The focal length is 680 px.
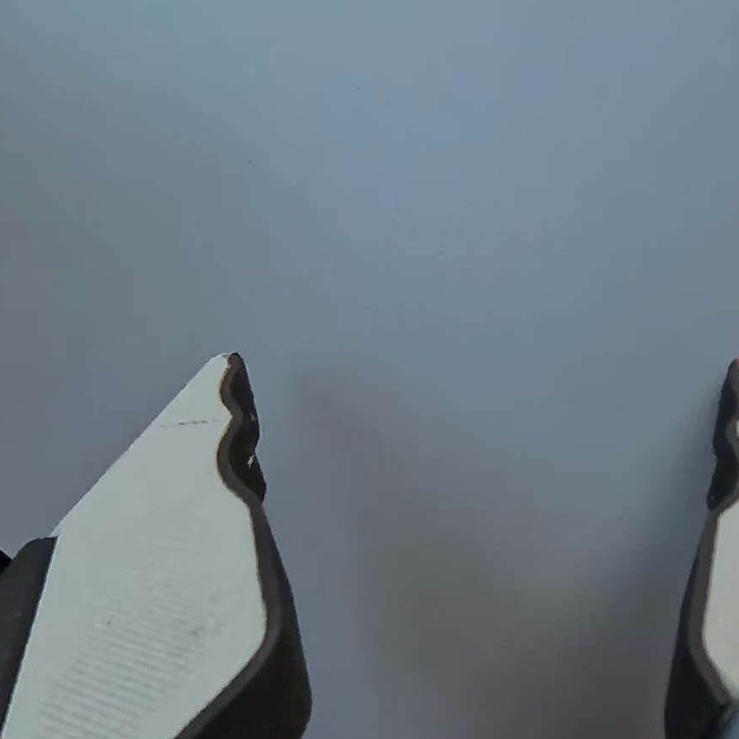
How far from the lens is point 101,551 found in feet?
0.30

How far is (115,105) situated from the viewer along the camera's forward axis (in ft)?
0.59

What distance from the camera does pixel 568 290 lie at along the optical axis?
0.488 feet

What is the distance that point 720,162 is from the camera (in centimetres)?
13.6

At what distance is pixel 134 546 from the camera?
0.09m

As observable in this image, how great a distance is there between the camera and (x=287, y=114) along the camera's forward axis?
0.17m

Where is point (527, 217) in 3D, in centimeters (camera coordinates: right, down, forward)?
(3.7, -3.3, 15.0)

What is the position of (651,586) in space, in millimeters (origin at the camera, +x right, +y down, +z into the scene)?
(68, 51, 148)

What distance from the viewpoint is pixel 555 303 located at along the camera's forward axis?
150 mm

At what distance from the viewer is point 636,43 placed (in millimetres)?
140

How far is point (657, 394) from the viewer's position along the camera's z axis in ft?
0.47
